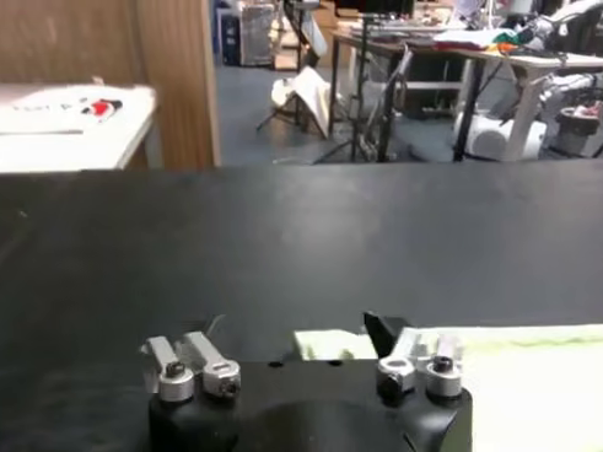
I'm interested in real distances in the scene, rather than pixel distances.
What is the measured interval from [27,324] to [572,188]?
577 millimetres

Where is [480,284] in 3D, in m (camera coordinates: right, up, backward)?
(0.144, -0.047, -0.332)

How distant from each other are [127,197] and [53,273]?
139mm

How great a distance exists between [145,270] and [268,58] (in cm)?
618.6

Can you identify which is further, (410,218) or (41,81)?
(41,81)

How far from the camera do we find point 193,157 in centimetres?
102.4

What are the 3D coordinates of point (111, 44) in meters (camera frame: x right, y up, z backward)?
(-0.548, 0.520, -1.126)

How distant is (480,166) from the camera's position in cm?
55.1

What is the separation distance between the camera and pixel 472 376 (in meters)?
0.24

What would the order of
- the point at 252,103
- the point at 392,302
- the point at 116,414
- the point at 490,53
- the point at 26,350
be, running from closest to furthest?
the point at 116,414
the point at 26,350
the point at 392,302
the point at 490,53
the point at 252,103

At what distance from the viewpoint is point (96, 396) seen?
0.719ft

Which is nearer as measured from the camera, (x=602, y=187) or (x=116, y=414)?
(x=116, y=414)

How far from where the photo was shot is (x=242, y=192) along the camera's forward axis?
454 millimetres

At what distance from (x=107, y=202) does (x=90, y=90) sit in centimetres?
51.9

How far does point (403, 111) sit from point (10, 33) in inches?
135.07

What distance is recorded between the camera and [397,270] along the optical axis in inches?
13.47

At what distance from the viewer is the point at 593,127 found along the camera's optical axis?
2829 mm

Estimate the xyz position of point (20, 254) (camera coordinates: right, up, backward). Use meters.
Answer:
(-0.242, -0.025, -0.331)

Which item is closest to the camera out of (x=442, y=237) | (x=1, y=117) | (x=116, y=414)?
(x=116, y=414)

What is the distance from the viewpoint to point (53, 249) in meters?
0.34

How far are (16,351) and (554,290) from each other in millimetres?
392

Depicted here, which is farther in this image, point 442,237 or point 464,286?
point 442,237

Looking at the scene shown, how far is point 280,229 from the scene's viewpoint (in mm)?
389
